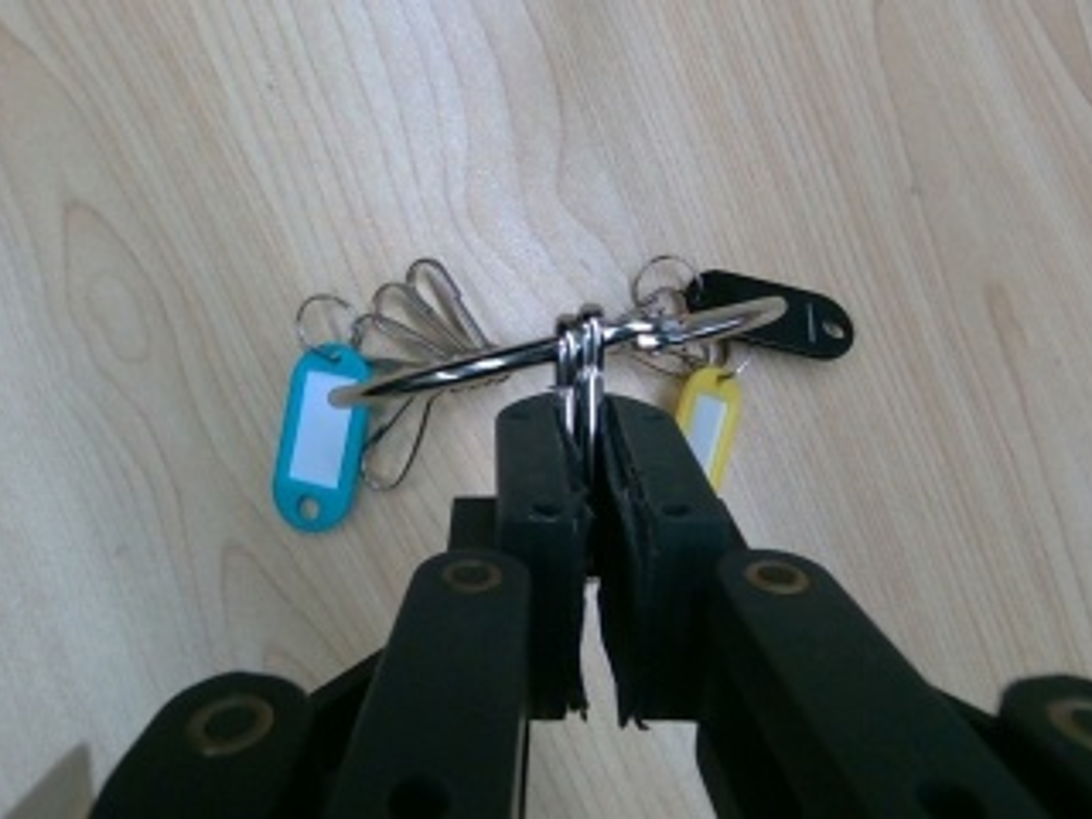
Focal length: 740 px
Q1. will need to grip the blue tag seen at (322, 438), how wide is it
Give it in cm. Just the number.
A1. 1.9

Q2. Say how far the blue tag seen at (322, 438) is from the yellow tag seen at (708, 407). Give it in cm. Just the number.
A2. 10.1

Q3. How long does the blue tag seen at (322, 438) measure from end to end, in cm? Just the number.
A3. 4.6

